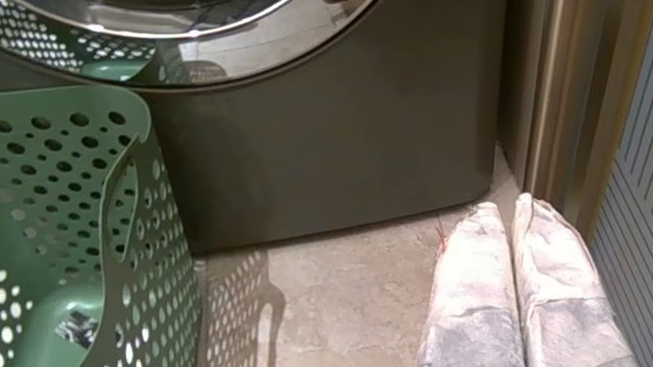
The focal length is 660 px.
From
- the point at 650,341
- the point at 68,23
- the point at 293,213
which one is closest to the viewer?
the point at 650,341

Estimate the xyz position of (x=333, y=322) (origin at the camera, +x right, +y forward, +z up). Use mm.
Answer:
(10, 845, -180)

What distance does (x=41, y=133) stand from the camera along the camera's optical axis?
0.770 metres

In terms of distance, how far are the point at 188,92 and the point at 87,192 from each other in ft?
0.629

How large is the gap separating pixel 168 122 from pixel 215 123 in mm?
49

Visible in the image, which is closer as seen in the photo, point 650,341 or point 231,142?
point 650,341

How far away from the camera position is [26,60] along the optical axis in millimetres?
707

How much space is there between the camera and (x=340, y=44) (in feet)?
2.351

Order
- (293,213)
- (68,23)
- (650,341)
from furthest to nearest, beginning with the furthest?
(293,213), (68,23), (650,341)

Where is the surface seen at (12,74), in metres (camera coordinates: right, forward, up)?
(-0.303, 0.728, 0.104)

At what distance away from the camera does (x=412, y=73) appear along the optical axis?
756 millimetres

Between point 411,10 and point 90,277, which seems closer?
point 411,10

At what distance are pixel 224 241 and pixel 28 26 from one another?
13.93 inches

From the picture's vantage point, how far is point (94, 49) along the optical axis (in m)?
0.701

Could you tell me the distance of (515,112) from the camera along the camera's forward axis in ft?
2.790

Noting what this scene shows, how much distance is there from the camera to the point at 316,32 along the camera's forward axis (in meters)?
0.698

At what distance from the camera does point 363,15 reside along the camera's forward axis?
0.692 metres

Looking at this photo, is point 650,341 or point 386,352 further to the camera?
point 386,352

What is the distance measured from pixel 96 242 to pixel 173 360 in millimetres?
225

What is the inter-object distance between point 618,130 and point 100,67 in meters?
0.521

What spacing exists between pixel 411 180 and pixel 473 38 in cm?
21.5

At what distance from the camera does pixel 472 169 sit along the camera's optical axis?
0.879 m

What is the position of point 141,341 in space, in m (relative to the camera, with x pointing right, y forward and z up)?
(-0.165, 0.624, -0.145)
